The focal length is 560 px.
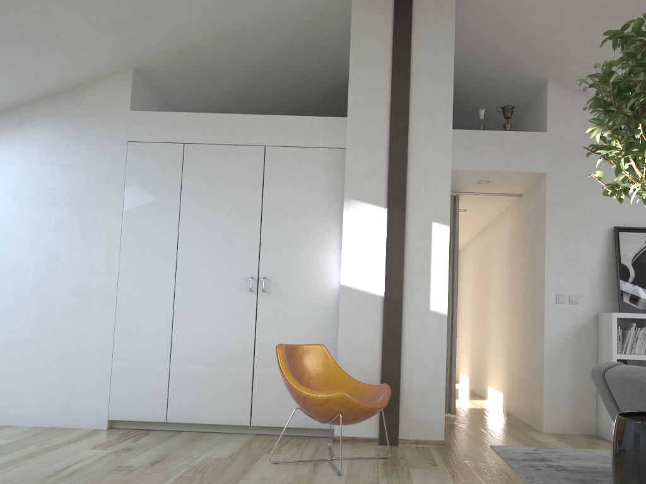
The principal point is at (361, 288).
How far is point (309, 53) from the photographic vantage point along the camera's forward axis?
5189 millimetres

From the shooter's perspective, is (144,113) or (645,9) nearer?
(645,9)

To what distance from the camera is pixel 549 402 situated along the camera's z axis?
4.86 meters

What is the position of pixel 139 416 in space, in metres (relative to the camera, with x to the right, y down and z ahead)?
(-1.69, 0.98, 4.26)

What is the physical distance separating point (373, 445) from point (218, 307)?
5.15 ft

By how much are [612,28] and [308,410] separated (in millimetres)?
3472

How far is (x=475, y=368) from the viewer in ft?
26.2

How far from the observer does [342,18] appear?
481 cm

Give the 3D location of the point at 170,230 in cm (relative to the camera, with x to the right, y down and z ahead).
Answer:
(-149, -45, 437)

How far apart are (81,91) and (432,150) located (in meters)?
2.83

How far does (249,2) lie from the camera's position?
4182mm

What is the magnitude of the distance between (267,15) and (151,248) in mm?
2044

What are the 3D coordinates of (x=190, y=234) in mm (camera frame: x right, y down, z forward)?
(-1337, -419, 4363)

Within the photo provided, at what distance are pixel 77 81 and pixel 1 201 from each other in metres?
1.12

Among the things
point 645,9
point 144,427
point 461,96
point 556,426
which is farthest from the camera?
point 461,96

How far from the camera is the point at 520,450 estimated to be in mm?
4011

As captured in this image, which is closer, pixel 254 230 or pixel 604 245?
pixel 254 230

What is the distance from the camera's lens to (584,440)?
4546 mm

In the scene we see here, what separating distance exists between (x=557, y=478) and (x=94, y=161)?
13.3 feet

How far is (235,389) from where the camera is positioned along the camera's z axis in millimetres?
4263

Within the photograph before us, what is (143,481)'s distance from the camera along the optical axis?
9.53ft

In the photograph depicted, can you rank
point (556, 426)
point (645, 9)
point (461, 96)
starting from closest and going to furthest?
1. point (645, 9)
2. point (556, 426)
3. point (461, 96)

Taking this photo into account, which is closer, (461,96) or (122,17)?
(122,17)
